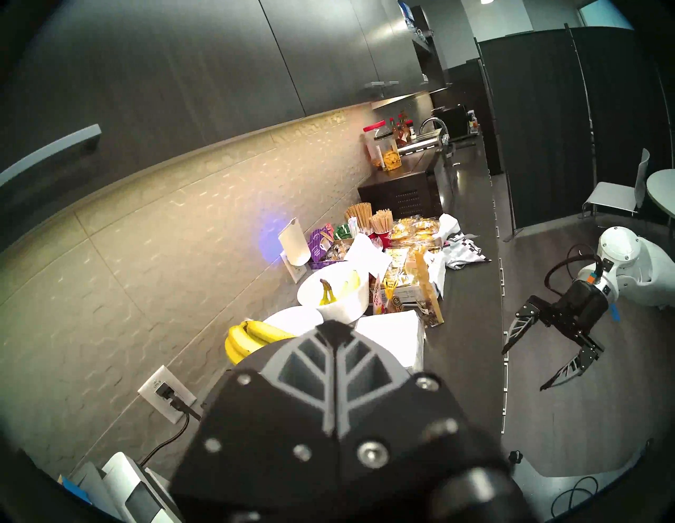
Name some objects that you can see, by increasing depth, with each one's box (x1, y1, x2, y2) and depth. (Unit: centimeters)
1. white power outlet: [138, 365, 196, 424], 48.5 cm
2. yellow banana: [228, 325, 265, 357], 53.2 cm
3. yellow banana: [225, 337, 244, 365], 54.1 cm
4. yellow banana: [242, 321, 296, 343], 56.3 cm
5. white box: [354, 310, 425, 373], 62.0 cm
6. white bowl: [264, 306, 324, 336], 65.5 cm
7. white bowl: [297, 262, 369, 324], 69.0 cm
8. white box: [380, 284, 439, 303], 77.8 cm
9. yellow banana: [337, 270, 360, 300], 79.6 cm
10. white power outlet: [280, 251, 307, 283], 86.3 cm
11. black and white cloth: [442, 233, 491, 270], 93.2 cm
12. purple snack bag: [308, 225, 333, 262], 95.0 cm
13. cup of wooden sticks: [371, 209, 393, 248], 113.8 cm
14. cup of wooden sticks: [344, 202, 373, 235], 116.7 cm
15. plastic jar with red lid: [363, 120, 386, 169], 132.3 cm

